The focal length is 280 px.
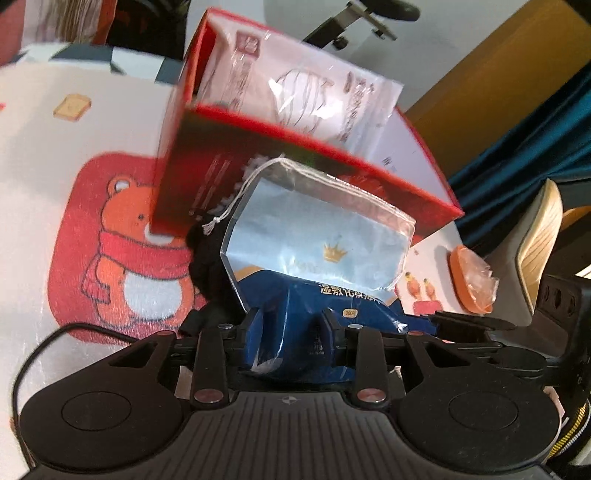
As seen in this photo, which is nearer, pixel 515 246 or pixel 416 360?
pixel 416 360

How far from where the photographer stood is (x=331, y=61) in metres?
0.29

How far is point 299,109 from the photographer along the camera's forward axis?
0.29 meters

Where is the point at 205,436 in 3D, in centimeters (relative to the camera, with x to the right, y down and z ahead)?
(-1.8, 4.0, 4.7)

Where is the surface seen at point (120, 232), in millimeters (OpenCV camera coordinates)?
(-138, -14, 195)

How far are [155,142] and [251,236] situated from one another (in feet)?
0.56

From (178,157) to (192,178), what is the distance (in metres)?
0.02

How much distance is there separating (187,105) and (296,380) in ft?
0.52

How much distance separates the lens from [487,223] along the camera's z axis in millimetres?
683

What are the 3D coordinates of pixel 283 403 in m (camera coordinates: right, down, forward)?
(-0.002, 0.037, 0.060)

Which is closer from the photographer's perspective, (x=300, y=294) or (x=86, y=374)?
(x=86, y=374)

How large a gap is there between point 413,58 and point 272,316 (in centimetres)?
94.3

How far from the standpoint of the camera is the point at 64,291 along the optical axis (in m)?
0.15

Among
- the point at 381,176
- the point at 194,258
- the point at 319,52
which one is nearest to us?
the point at 381,176

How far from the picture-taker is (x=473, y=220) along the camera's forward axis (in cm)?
75.2

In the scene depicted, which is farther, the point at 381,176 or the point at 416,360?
the point at 381,176

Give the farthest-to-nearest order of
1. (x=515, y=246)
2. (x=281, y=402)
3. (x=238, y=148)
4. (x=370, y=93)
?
(x=515, y=246) → (x=370, y=93) → (x=238, y=148) → (x=281, y=402)

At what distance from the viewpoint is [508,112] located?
582mm

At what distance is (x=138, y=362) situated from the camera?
7.8cm

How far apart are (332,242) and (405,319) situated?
8.3 centimetres

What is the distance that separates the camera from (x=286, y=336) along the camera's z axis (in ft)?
0.46

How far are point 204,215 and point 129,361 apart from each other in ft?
0.46

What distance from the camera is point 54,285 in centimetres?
14.6
